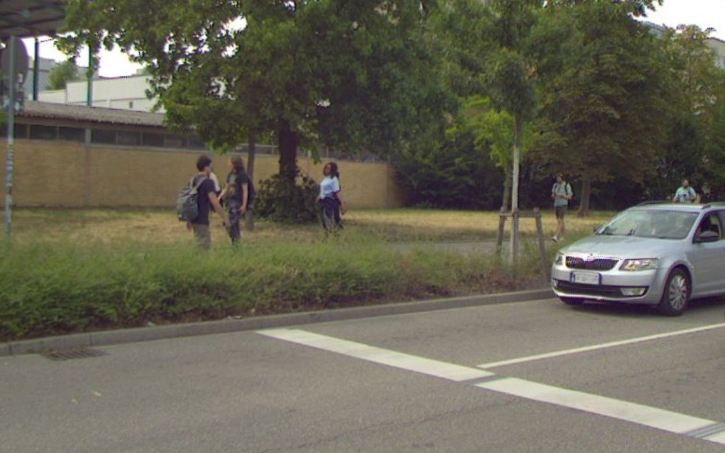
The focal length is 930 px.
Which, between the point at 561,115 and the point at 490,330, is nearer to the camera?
the point at 490,330

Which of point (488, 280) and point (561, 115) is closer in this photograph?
point (488, 280)

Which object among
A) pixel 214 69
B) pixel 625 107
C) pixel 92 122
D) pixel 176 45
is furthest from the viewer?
pixel 625 107

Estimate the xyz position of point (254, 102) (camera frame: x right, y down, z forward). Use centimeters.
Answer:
(-250, -275, 2129)

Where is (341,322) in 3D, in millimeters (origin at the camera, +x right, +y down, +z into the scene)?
(-238, 1043, 10539)

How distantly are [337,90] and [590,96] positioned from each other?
15.8m

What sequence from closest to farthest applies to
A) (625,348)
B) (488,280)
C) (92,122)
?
(625,348) < (488,280) < (92,122)

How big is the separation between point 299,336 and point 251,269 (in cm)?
155

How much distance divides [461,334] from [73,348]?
388 cm

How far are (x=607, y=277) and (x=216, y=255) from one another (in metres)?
4.99

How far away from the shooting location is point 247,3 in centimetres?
1931

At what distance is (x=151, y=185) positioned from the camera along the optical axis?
107 ft

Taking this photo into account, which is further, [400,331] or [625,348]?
[400,331]

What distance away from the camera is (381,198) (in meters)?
42.1

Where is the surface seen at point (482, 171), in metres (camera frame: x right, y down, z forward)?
(5.62, -2.50, 43.17)

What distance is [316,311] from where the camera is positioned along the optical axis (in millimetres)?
10865

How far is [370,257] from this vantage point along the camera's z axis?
39.7 feet

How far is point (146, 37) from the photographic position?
22860mm

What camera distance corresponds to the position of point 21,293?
8.71 m

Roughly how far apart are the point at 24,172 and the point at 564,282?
832 inches

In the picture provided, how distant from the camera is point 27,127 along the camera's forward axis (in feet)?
107

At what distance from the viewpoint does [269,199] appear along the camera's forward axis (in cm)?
2592

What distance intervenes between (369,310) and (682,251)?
4223 millimetres
